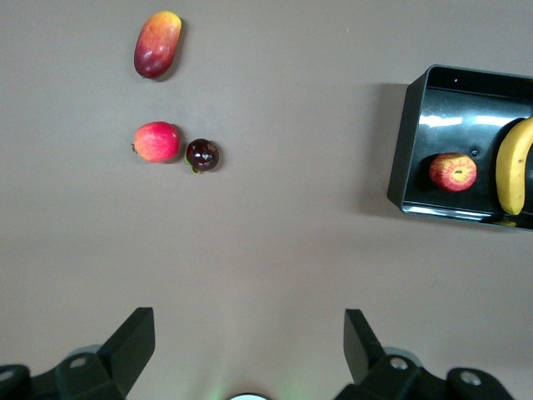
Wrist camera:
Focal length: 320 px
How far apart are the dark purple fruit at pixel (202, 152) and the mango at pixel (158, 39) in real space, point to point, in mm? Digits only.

205

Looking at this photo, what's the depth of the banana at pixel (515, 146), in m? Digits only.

0.578

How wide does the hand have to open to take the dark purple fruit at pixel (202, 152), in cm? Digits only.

5.9

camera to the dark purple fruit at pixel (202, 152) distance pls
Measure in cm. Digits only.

58.2

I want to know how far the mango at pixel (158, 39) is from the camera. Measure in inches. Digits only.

21.8

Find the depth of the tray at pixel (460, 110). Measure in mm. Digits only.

606

